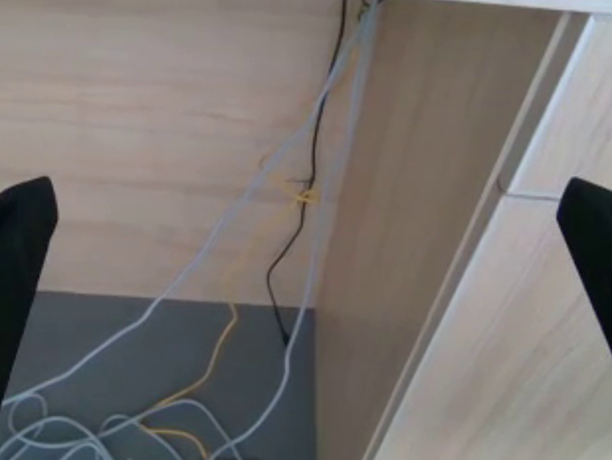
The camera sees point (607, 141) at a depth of 38.9 centimetres.
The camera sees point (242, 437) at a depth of 116.2 centimetres.
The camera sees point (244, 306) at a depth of 133.0 centimetres.
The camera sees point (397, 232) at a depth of 71.1 centimetres.
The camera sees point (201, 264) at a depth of 124.9 centimetres.
